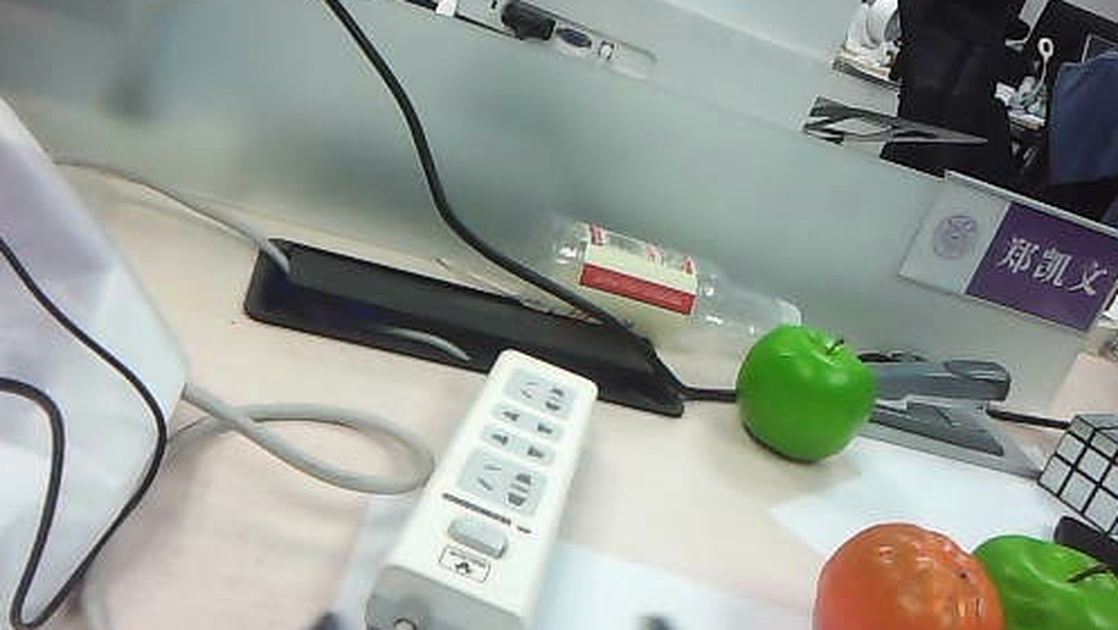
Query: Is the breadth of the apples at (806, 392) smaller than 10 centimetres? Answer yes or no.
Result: Yes.
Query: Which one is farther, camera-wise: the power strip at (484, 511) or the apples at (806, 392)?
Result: Looks like the apples.
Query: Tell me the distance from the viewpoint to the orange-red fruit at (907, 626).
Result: 39.6 centimetres, roughly.
